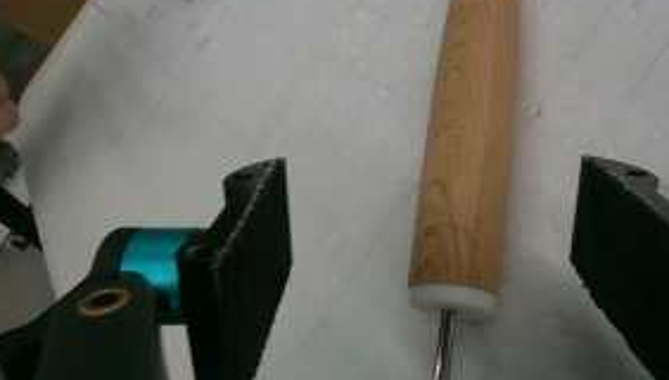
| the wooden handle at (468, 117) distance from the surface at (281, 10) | 142 millimeters. |
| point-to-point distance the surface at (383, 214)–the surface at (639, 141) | 71 millimeters. |
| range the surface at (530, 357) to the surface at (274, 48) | 170 millimeters. |
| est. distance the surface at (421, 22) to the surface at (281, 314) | 108 millimeters. |
